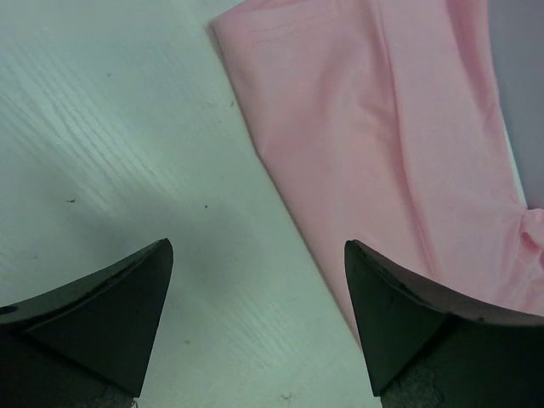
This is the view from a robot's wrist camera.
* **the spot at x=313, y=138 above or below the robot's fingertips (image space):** above
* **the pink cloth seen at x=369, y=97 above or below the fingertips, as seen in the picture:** above
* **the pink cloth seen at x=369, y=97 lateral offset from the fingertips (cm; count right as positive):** +8.7
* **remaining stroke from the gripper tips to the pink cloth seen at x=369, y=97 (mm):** 172
